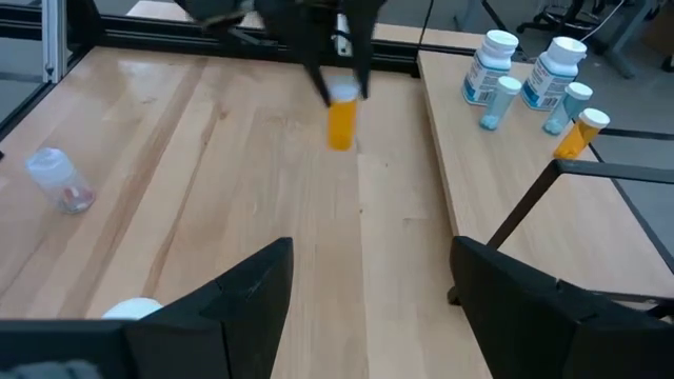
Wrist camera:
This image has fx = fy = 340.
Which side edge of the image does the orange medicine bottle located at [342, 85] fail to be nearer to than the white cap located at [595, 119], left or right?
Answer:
right
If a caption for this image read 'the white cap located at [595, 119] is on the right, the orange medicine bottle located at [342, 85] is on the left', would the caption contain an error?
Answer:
no
